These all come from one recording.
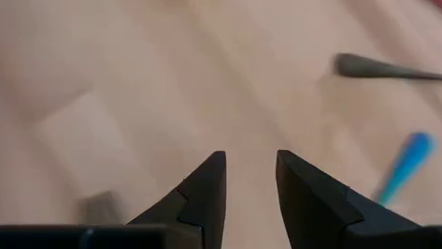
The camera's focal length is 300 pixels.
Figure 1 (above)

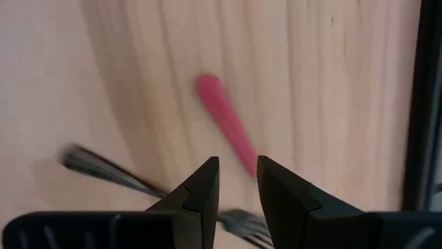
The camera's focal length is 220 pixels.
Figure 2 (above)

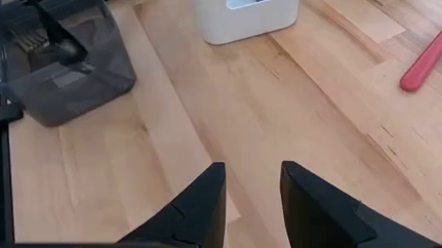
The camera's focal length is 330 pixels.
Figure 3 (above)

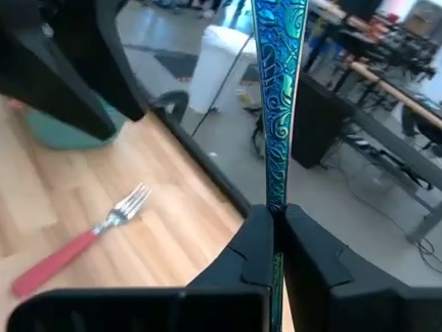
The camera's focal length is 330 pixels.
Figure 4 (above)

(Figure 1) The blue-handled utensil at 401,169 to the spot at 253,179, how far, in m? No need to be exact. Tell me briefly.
About 0.12 m.

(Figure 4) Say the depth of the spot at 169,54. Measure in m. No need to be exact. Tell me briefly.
3.25 m.

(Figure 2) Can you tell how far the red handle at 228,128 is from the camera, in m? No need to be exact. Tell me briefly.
About 0.18 m from the camera.

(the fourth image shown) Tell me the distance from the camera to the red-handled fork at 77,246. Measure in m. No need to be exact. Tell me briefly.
About 0.39 m.

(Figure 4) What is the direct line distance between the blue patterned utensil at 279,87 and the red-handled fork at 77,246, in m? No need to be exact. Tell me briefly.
Estimated: 0.37 m.

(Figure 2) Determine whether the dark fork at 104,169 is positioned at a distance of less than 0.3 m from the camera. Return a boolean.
true

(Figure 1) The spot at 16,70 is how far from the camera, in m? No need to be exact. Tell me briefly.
The spot at 16,70 sits about 0.19 m away.

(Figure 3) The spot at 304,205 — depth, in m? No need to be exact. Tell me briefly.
0.08 m from the camera.

